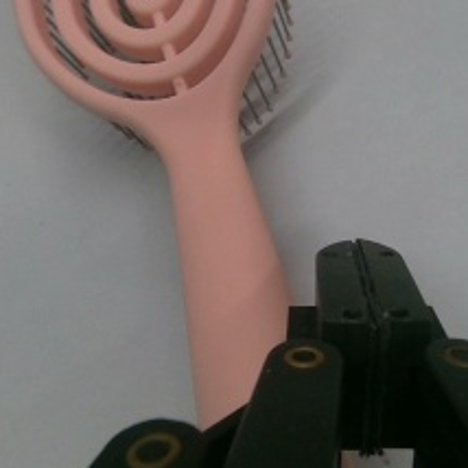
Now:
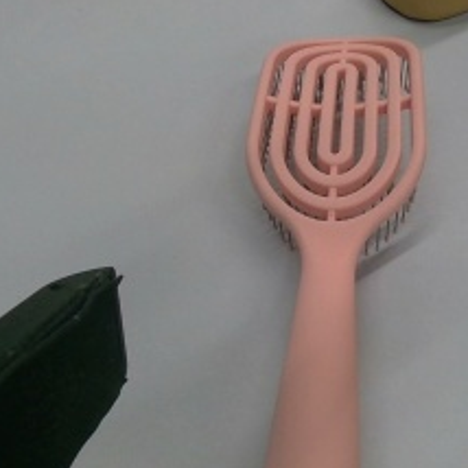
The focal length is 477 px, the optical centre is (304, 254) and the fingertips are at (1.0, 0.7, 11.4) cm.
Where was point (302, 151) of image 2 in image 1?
[105, 10]
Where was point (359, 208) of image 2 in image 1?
[213, 57]
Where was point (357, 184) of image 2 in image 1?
[197, 24]
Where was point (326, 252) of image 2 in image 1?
[189, 133]
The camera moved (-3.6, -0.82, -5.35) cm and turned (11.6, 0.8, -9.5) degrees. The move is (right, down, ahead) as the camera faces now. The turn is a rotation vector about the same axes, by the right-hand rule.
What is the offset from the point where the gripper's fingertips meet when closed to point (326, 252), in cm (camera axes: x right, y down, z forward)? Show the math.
In image 1: (189, 133)
Lens distortion: small
Without the rotation = (189, 133) rotated by (-11.6, -0.8, 9.5) degrees = (199, 214)
Parallax in x = 199 - 326 = -127 px
Pixels from centre = 199 - 304 = -105 px
Depth = (focal length · move right - pixels from centre · move ahead) / parallax = (477 · (-3.6) - (-105) · (-5.35)) / (-127) = (-1717.2 - 561.75) / (-127) = -2278.95 / (-127) = 17.9 cm
Right of the camera = (x - centre x) · depth / focal length = (326 - 304) · 17.9 / 477 = 0.8 cm
Down from the camera = (y - centre y) · depth / focal length = (252 - 254) · 17.9 / 477 = -0.1 cm
Offset = (right, down, depth) - fingertips = (0.8, -0.1, 17.9) - (1.0, 0.7, 11.4) = (-0.2, -0.8, 6.5) cm
Would closing now pinch that exact spot? no
